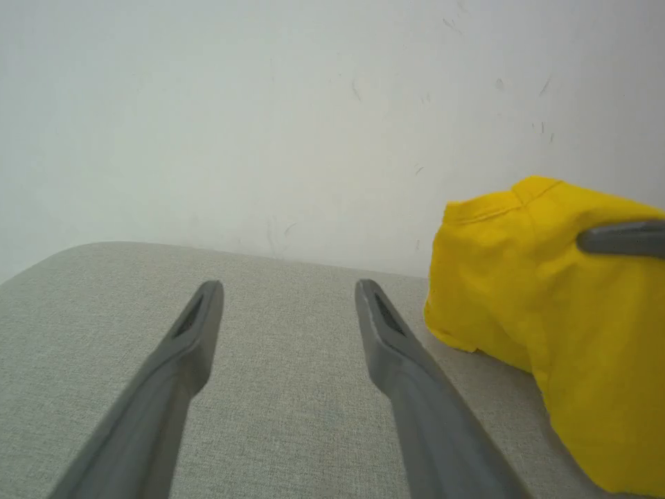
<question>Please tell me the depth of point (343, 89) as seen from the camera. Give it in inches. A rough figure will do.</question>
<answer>20 in or so.</answer>
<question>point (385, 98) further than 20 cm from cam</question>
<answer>Yep</answer>
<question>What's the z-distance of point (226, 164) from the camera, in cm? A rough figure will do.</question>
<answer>I'd say 55 cm.</answer>
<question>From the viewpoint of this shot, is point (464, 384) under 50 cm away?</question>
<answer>Yep</answer>
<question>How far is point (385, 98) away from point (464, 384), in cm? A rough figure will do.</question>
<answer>That's roughly 39 cm.</answer>
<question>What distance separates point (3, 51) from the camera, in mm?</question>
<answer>Its depth is about 473 mm.</answer>
